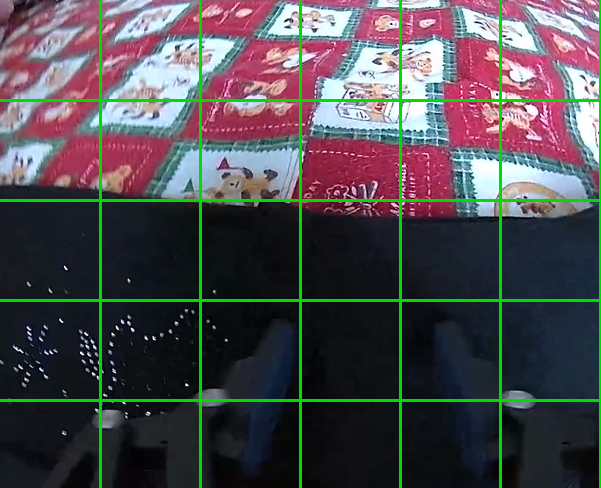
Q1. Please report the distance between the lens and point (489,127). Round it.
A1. 8 inches

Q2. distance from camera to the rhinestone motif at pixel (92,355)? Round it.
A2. 5 inches

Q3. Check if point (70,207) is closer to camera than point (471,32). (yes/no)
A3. Yes

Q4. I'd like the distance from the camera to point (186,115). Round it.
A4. 9 inches

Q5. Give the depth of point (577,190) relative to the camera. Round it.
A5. 6 inches

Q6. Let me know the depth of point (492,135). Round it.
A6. 8 inches

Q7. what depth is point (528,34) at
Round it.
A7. 10 inches

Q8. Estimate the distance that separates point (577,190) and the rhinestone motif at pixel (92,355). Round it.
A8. 10 inches

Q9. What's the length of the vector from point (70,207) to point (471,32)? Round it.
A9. 13 inches

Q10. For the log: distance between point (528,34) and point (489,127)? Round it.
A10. 7 inches

